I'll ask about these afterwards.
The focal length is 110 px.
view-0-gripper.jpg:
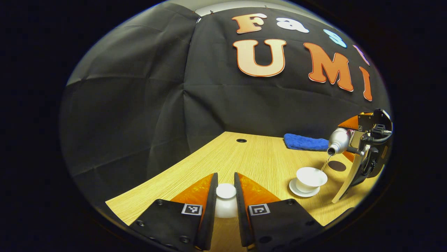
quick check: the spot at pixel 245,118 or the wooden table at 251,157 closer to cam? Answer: the wooden table at 251,157
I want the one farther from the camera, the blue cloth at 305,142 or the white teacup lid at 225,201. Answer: the blue cloth
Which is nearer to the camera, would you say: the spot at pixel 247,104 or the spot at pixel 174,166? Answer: the spot at pixel 174,166
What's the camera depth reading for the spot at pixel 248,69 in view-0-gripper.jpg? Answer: 22 inches
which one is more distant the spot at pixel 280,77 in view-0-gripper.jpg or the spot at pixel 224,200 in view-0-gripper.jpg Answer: the spot at pixel 280,77 in view-0-gripper.jpg
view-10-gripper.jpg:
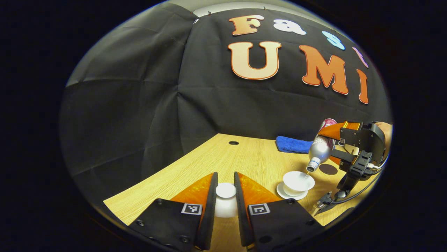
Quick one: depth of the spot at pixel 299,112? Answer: 21 inches
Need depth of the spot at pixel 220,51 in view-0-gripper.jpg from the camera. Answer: 22 inches
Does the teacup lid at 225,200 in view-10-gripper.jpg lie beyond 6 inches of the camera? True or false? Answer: false
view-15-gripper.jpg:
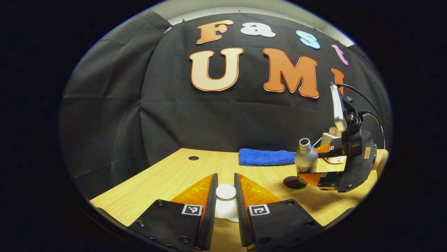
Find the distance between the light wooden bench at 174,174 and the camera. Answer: 15 inches
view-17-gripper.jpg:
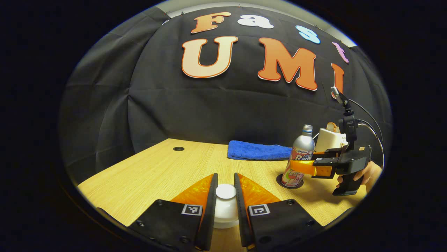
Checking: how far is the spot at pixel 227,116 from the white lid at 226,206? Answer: 20 inches
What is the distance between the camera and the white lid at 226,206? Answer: 3 inches
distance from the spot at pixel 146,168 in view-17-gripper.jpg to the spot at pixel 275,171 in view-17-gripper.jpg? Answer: 18 inches
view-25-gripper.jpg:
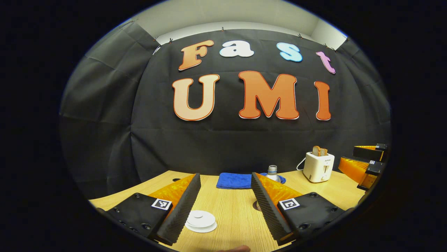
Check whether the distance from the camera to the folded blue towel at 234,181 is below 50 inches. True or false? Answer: true
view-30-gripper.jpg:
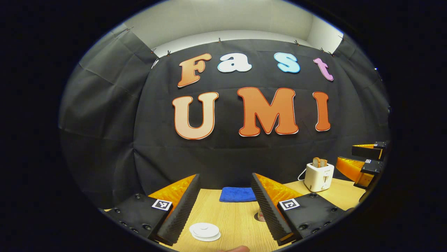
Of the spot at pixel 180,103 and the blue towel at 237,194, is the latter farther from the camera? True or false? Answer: false
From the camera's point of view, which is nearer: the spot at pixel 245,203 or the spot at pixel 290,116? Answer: the spot at pixel 245,203
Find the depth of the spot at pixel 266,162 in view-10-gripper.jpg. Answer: 16 inches
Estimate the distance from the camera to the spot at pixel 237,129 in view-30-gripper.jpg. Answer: 25 inches
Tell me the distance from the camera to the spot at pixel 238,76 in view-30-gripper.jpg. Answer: 26 inches
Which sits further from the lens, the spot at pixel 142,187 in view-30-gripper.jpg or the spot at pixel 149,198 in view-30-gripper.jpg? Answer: the spot at pixel 142,187 in view-30-gripper.jpg
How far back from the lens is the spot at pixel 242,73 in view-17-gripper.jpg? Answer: 19 inches
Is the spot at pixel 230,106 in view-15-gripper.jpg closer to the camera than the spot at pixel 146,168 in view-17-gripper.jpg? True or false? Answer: false
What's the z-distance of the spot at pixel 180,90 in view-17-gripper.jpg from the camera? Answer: 22 inches
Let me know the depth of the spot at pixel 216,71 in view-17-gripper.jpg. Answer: 20 inches
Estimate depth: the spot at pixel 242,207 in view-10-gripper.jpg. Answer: 3 inches
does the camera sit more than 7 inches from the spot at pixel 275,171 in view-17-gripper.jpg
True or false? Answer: true
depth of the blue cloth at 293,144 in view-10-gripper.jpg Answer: 21 inches
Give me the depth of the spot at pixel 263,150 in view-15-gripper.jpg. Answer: 25 inches
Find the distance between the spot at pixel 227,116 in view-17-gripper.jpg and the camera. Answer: 23 inches
